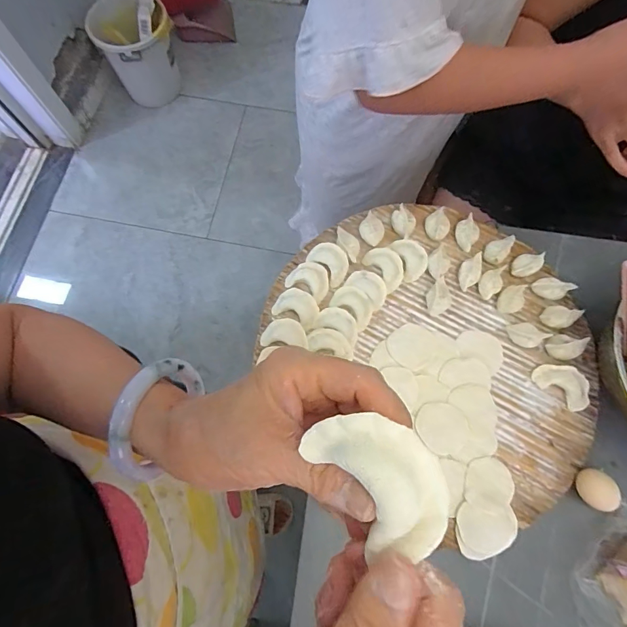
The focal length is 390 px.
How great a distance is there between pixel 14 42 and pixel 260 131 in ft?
2.510

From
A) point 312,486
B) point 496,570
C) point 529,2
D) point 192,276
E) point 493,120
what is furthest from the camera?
point 192,276

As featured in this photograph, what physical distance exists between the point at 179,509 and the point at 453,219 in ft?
1.630

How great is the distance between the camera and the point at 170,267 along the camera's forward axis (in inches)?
51.14

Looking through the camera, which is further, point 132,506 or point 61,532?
point 132,506

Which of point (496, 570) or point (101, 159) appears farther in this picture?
point (101, 159)

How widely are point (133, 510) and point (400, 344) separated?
0.348 m

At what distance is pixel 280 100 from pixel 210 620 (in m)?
1.556

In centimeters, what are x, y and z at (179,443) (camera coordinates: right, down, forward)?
(-6.5, 6.2, 19.1)

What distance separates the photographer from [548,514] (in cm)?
51.0

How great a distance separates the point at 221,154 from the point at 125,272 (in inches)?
21.76

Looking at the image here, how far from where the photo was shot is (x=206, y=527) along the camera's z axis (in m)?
0.410

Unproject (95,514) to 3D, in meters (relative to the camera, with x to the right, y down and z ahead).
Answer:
(-0.157, 0.143, 0.288)

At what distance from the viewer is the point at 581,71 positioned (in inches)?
15.74

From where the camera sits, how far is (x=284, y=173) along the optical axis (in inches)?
55.65

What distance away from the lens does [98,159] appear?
1.398 metres

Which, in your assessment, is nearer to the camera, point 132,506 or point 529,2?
point 132,506

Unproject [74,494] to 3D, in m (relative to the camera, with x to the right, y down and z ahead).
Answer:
(-0.170, 0.128, 0.284)

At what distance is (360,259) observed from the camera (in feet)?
1.840

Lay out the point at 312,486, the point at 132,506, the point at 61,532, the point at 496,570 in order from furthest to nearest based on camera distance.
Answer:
1. the point at 496,570
2. the point at 132,506
3. the point at 61,532
4. the point at 312,486

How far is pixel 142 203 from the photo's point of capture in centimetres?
135.3

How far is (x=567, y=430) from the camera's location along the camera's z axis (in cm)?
51.1

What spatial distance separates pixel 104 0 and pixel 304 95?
3.800 ft
